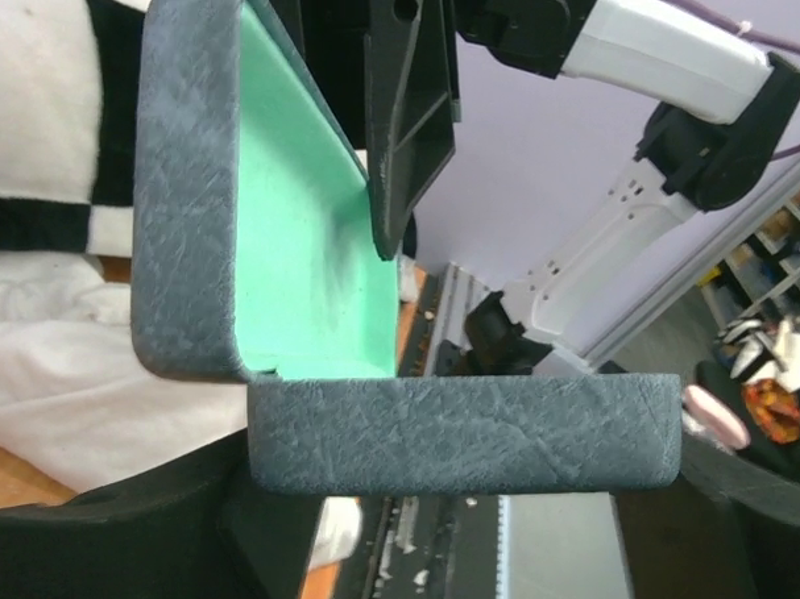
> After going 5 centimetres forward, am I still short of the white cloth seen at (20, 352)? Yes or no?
yes
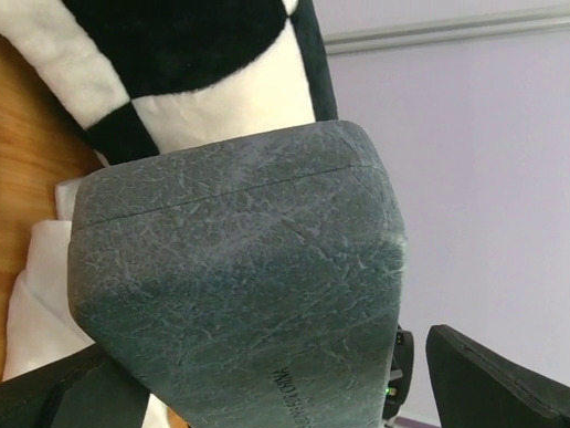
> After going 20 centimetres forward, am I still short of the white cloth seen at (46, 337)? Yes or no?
no
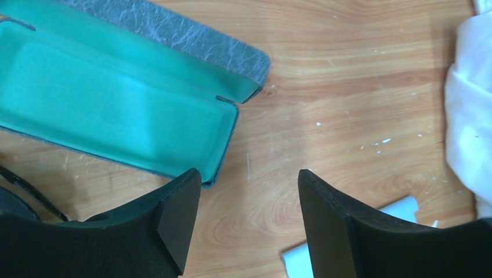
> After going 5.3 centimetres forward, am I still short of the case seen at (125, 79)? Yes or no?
yes
